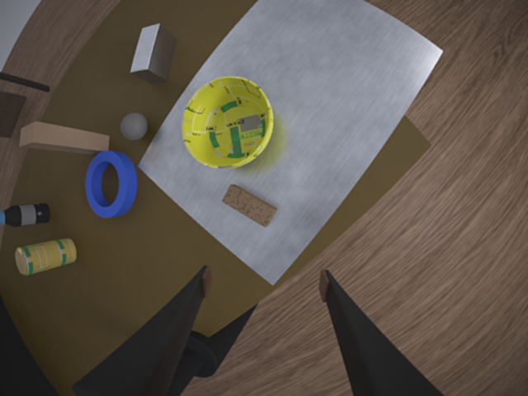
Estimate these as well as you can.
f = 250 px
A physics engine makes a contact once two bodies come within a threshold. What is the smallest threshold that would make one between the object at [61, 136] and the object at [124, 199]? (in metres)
0.005

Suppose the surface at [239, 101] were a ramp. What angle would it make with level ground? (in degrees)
50

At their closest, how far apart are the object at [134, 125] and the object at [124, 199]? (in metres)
0.032

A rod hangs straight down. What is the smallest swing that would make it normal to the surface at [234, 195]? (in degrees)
0

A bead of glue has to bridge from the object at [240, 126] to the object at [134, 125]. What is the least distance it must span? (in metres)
0.093

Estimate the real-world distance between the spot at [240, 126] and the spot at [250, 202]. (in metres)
0.101

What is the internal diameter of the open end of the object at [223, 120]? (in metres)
0.105

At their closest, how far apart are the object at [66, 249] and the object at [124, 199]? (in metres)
0.127

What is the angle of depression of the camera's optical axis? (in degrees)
77

